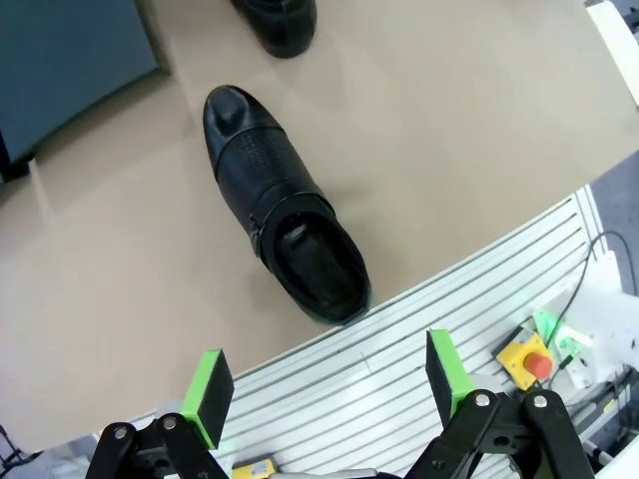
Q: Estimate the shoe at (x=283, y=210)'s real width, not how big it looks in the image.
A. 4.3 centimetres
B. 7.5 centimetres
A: B. 7.5 centimetres
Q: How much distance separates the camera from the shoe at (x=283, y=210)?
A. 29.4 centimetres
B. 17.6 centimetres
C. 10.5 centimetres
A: A. 29.4 centimetres
